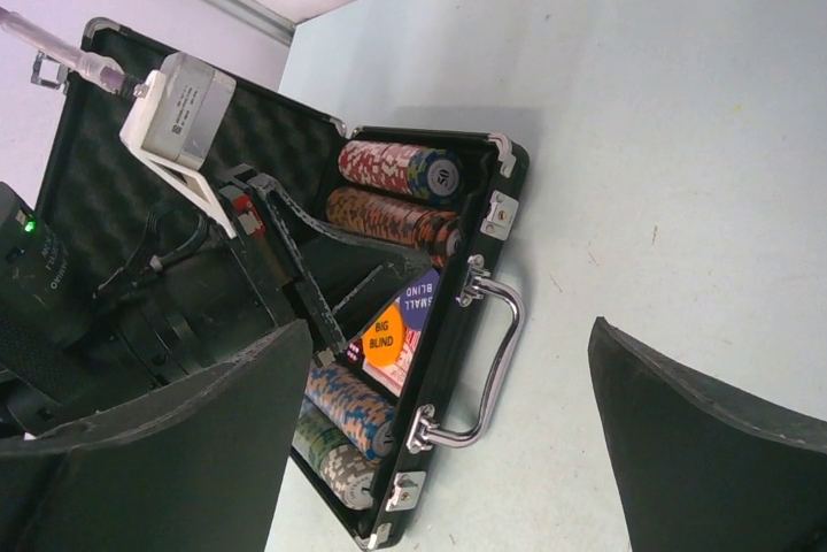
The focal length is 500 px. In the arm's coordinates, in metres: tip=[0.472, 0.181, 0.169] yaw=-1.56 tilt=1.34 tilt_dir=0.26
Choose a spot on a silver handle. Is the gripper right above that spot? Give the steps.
Silver handle: pixel (426, 436)
Where the gripper would land: (665, 380)
Gap right in the image ≈ -0.148 m
Gap up in the image ≈ -0.024 m
Image right, in the arm's axes = (cos(yaw), sin(yaw)) = (cos(-1.56), sin(-1.56)) = (0.011, -1.000)
Image up, in the arm's axes = (-sin(yaw), cos(yaw)) = (1.000, 0.011)
Move = gap right × image right + gap up × image up = -0.148 × (0.011, -1.000) + (-0.024) × (1.000, 0.011) = (-0.026, 0.148) m
Target = tip + move = (0.472, 0.181) + (-0.026, 0.148) = (0.446, 0.329) m
Distance to move = √((-0.026)² + 0.148²) = 0.150 m
Lined up (within 0.02 m)? 0.150 ≥ 0.02, so no
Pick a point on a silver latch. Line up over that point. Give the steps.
Silver latch: pixel (407, 491)
Where the gripper would land: (665, 380)
Gap right in the image ≈ -0.172 m
Gap up in the image ≈ -0.059 m
Image right, in the arm's axes = (cos(yaw), sin(yaw)) = (cos(-1.56), sin(-1.56)) = (0.011, -1.000)
Image up, in the arm's axes = (-sin(yaw), cos(yaw)) = (1.000, 0.011)
Move = gap right × image right + gap up × image up = -0.172 × (0.011, -1.000) + (-0.059) × (1.000, 0.011) = (-0.061, 0.171) m
Target = tip + move = (0.472, 0.181) + (-0.061, 0.171) = (0.411, 0.352) m
Distance to move = √((-0.061)² + 0.171²) = 0.182 m
Lined up to begin with (within 0.02 m)? 0.182 ≥ 0.02, so no
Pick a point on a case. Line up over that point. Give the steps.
Case: pixel (281, 140)
Where the gripper would land: (665, 380)
Gap right in the image ≈ -0.279 m
Gap up in the image ≈ 0.235 m
Image right, in the arm's axes = (cos(yaw), sin(yaw)) = (cos(-1.56), sin(-1.56)) = (0.011, -1.000)
Image up, in the arm's axes = (-sin(yaw), cos(yaw)) = (1.000, 0.011)
Move = gap right × image right + gap up × image up = -0.279 × (0.011, -1.000) + 0.235 × (1.000, 0.011) = (0.232, 0.282) m
Target = tip + move = (0.472, 0.181) + (0.232, 0.282) = (0.704, 0.463) m
Distance to move = √(0.232² + 0.282²) = 0.365 m
Lined up to begin with (within 0.02 m)? 0.365 ≥ 0.02, so no
